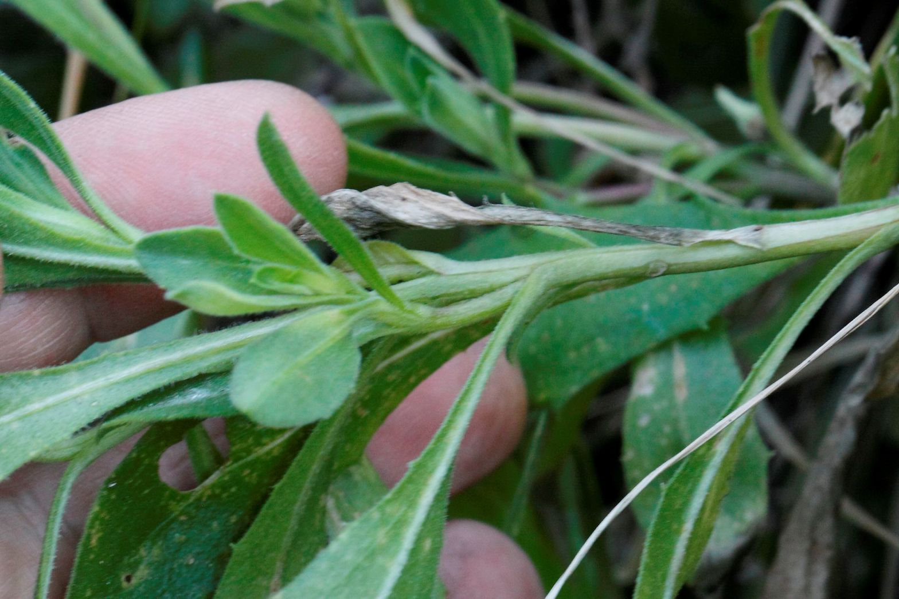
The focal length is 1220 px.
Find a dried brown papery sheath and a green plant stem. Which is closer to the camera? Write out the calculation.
Dried brown papery sheath: pixel (456, 212), depth: about 10.8 cm
Green plant stem: pixel (599, 72), depth: about 15.8 cm
Depths: 10.8 < 15.8
Answer: dried brown papery sheath
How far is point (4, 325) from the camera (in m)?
0.123
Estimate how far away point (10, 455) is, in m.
0.102
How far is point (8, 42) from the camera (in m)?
0.197
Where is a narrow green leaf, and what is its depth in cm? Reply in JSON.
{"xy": [681, 418], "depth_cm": 13.4}
